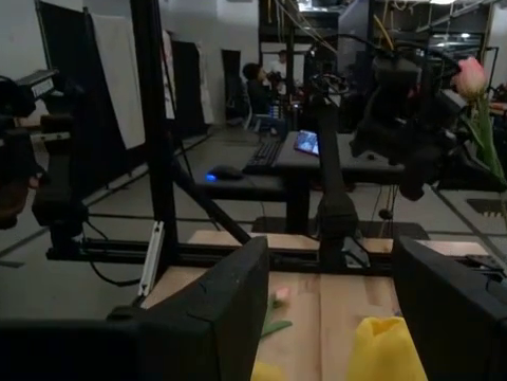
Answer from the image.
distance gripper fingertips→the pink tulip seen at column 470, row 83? 0.392 m
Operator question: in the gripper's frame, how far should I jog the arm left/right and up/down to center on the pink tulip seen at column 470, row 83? 0.195 m to the right, then 0.034 m up
